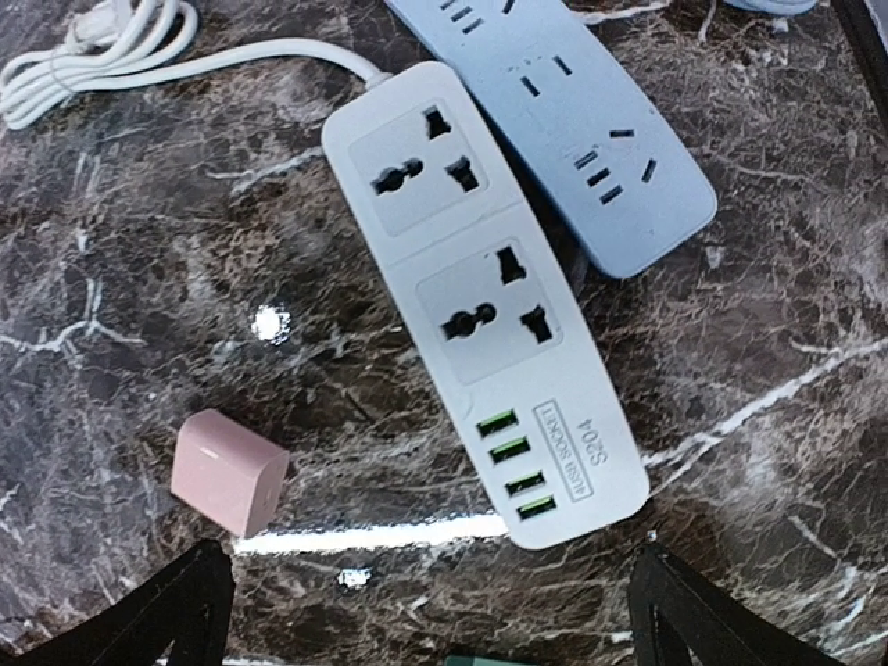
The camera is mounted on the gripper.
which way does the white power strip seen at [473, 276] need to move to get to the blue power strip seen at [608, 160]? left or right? right
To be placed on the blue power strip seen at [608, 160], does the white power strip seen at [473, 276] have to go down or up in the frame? up
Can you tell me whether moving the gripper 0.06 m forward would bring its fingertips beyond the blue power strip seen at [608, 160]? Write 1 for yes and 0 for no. 0
